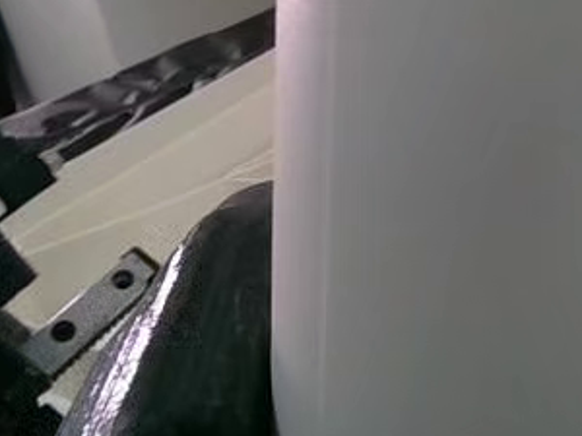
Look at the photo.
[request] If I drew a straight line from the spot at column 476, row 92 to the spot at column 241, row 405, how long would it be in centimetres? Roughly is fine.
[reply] 3 cm.
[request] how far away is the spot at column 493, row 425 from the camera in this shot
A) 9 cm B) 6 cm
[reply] B)
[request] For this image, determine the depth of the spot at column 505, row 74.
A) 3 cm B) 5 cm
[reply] B)
